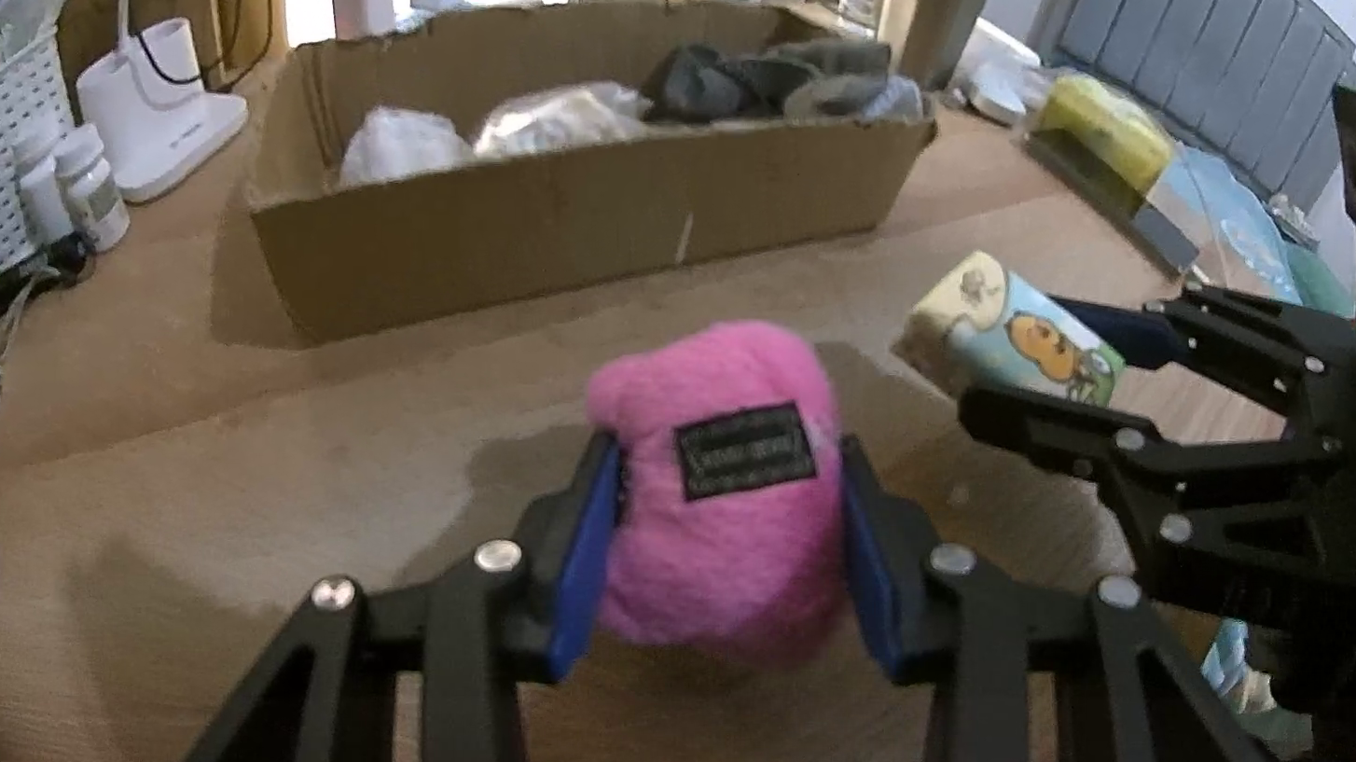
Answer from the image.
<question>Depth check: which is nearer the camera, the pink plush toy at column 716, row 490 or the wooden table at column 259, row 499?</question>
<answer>pink plush toy</answer>
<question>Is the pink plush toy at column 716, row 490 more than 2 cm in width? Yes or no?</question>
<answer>Yes.</answer>
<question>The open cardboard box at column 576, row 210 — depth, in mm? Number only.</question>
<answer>172</answer>
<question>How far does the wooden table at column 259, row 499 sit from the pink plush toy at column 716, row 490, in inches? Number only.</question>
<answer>5.6</answer>
